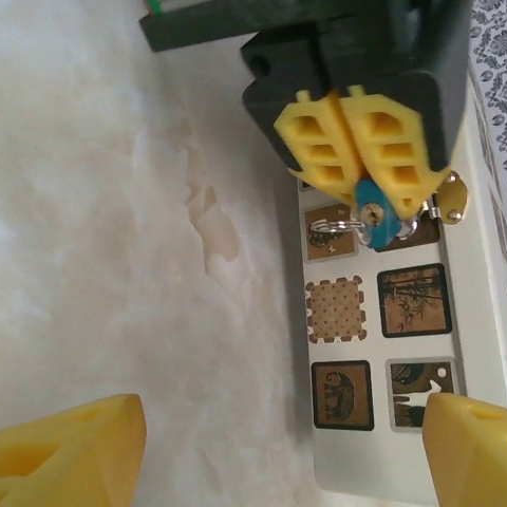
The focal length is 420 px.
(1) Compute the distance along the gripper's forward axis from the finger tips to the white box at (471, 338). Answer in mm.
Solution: 60 mm
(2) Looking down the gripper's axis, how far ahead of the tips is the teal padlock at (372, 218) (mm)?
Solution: 66 mm
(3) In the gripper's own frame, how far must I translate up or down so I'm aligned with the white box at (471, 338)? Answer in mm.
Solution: 24 mm down
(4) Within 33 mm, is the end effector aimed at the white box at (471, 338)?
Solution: no
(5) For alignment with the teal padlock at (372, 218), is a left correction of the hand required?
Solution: no
